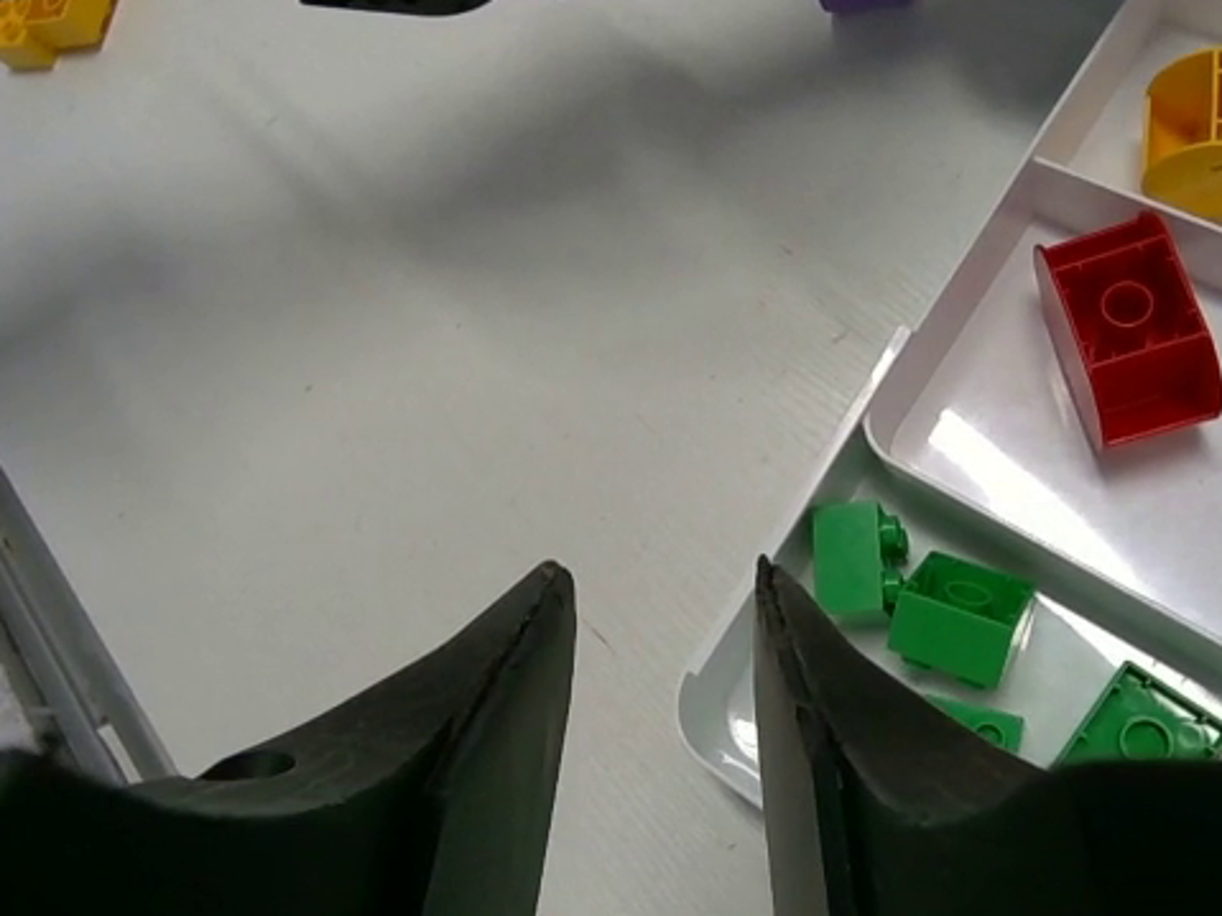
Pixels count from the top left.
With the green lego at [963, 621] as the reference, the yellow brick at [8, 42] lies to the left in the picture.
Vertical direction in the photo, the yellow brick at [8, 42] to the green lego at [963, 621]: down.
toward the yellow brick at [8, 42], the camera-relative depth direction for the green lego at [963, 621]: farther
